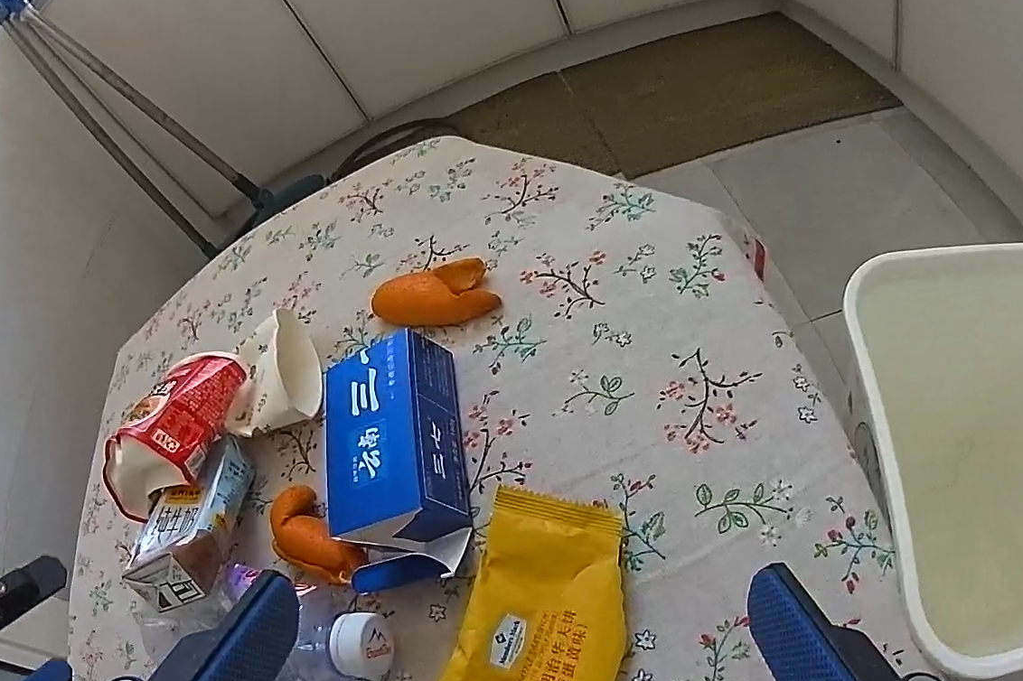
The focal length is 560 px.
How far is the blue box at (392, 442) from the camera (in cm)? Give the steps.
Real size ~ 7.2 cm
Endpoints: (326, 448), (461, 436)
Apparent size = sqrt((461 - 326)**2 + (448 - 436)**2) = 136 px
Distance from the camera = focal length * real size / apparent size = 560 * 7.2 / 136 = 29.6 cm
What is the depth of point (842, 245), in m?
0.563
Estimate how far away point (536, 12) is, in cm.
77.7
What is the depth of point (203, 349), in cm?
42.8
